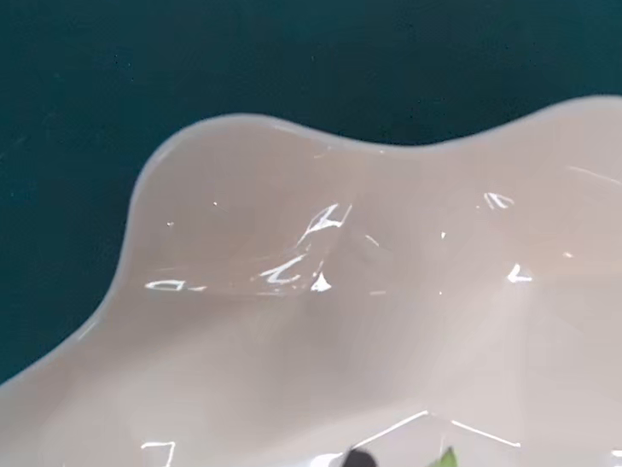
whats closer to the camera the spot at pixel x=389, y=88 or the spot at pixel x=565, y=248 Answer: Going with the spot at pixel x=565, y=248.
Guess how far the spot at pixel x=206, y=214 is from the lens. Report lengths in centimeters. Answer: I'd estimate 14.9cm.
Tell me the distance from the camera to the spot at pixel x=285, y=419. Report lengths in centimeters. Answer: Around 17.7cm.
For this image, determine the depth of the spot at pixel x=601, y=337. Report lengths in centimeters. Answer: 15.2cm, roughly.
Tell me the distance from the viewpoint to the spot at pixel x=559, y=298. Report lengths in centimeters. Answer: Roughly 15.5cm from the viewpoint.
